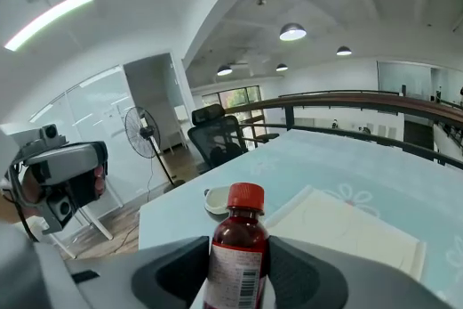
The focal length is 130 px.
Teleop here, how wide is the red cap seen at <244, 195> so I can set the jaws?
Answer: Approximately 1.8 cm
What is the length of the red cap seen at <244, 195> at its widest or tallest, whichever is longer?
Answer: Approximately 2.5 cm
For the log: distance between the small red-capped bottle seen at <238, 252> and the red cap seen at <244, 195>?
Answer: Approximately 3.9 cm
